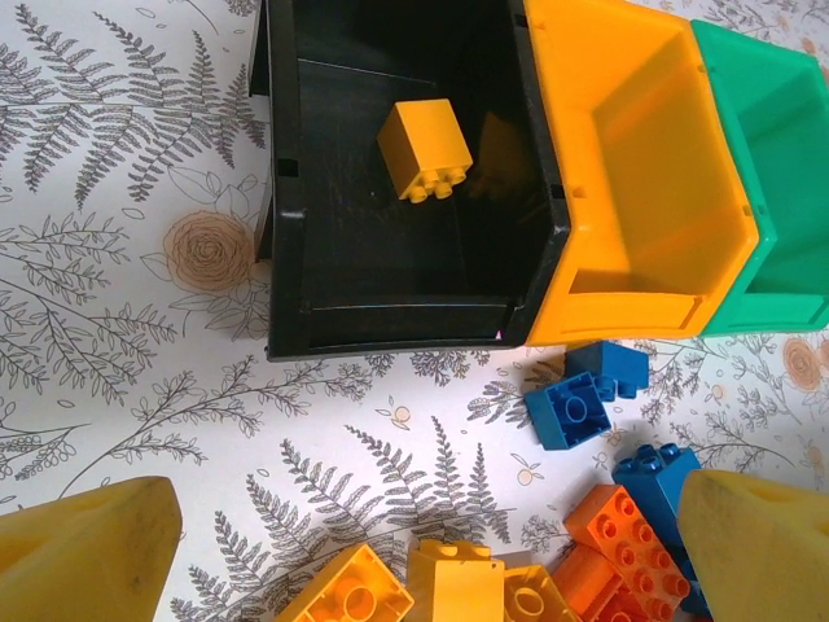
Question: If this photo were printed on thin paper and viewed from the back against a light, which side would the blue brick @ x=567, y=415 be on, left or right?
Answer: left

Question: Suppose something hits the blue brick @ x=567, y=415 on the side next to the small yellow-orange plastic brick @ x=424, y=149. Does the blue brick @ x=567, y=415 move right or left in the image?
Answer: right

